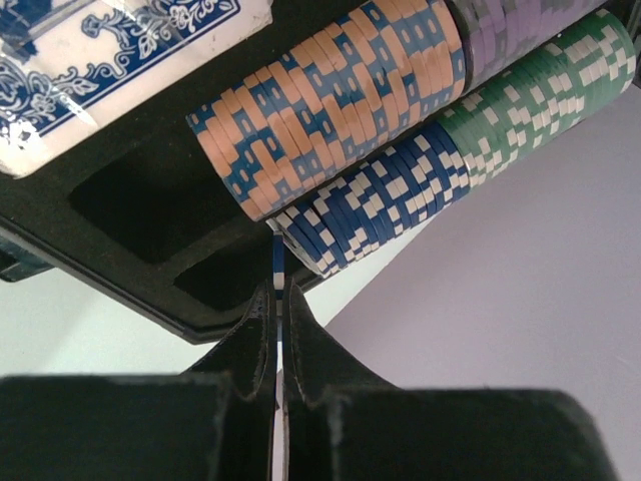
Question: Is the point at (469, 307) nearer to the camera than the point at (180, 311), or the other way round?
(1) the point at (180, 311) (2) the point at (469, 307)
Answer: 1

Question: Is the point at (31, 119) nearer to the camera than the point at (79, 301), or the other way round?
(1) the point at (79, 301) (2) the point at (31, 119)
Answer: 2

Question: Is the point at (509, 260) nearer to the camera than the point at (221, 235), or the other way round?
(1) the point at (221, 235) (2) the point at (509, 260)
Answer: 1

